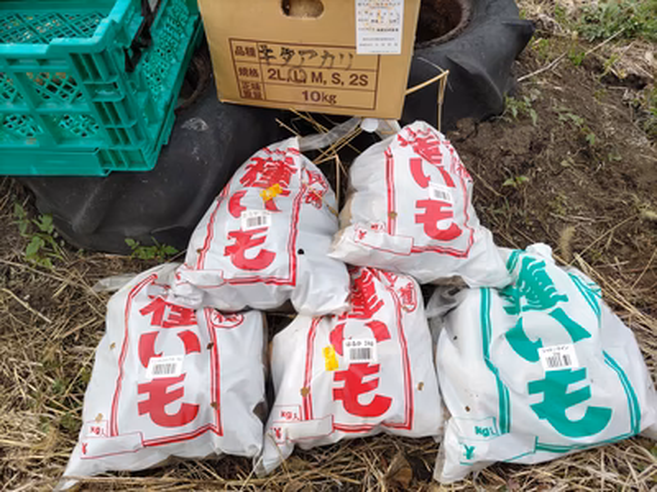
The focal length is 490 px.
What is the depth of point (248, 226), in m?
0.725
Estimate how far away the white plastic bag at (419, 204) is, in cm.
81.0
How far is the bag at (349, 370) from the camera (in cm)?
71.5
